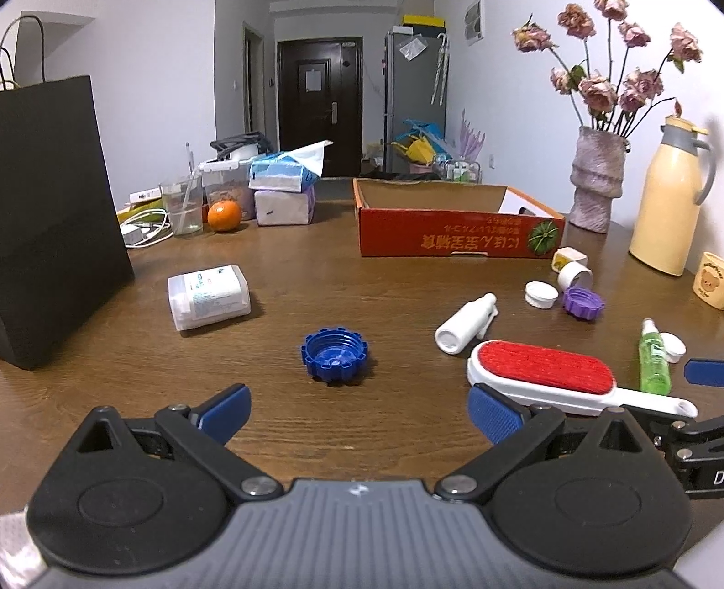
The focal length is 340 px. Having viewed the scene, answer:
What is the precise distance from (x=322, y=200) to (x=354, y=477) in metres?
0.661

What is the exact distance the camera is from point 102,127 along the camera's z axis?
2.180 meters

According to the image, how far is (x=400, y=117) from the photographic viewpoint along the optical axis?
2.822 m

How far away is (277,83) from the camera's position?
4028 mm

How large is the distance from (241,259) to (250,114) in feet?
12.413

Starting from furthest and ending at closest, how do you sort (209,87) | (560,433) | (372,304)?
(209,87) > (372,304) > (560,433)

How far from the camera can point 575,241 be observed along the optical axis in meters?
0.589

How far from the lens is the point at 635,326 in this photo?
328 mm

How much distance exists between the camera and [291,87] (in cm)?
407.7

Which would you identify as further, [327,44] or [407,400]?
[327,44]

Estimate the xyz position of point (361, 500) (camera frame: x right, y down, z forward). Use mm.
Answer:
(0, 38, 55)

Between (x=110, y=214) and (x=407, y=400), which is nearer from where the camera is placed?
(x=407, y=400)

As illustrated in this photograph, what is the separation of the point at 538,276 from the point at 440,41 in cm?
307.2

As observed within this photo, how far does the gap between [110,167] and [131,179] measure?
28.9 centimetres

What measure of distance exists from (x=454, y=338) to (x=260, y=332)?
0.603ft

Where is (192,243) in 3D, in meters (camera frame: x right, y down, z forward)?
(-0.300, -0.092, 0.548)

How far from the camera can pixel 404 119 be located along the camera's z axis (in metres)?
2.659

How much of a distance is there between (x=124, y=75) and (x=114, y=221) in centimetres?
296.1

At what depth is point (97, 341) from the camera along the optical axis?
30.0 cm

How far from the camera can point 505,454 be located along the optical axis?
6.9 cm

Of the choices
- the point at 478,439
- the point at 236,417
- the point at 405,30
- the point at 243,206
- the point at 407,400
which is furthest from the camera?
the point at 405,30

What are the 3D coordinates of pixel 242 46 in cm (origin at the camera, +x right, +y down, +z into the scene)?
(-122.2, -255.4, 266.7)

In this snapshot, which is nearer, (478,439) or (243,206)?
(478,439)
